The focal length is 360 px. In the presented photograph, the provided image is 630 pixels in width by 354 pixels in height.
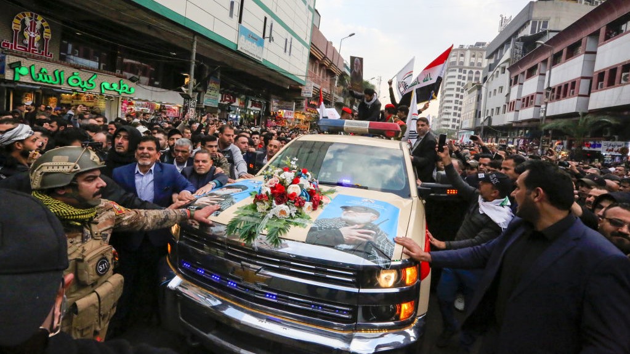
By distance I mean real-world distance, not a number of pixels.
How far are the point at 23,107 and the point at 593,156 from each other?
3309cm

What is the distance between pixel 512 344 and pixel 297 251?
54.2 inches

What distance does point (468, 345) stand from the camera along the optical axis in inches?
127

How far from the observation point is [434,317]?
14.1ft

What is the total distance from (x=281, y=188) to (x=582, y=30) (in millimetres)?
37862

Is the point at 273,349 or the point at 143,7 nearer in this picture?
the point at 273,349

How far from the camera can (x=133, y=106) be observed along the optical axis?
16969mm

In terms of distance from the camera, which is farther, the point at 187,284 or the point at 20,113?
the point at 20,113

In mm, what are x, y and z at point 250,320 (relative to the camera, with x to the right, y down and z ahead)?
(-447, 1002, 2488)

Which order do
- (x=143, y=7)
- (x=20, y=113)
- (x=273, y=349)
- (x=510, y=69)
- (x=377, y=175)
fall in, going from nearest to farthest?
(x=273, y=349)
(x=377, y=175)
(x=20, y=113)
(x=143, y=7)
(x=510, y=69)

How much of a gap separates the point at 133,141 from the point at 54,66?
454 inches

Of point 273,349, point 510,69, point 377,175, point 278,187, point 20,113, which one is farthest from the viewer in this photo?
point 510,69

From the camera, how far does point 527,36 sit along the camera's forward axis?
160 feet

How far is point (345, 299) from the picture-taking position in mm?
2385

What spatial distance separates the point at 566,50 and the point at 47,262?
42.3 metres

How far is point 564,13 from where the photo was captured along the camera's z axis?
165 feet

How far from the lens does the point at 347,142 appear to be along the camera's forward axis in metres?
4.46

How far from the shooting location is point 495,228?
131 inches

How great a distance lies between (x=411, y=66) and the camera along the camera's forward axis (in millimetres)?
8086

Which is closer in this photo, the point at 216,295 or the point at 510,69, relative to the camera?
the point at 216,295

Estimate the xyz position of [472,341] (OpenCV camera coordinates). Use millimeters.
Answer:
(1405, 1471, 3188)

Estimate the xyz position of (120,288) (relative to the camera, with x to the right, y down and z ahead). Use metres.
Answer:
(-1.33, 0.76, 2.44)

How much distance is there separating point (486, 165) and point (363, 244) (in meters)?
5.18
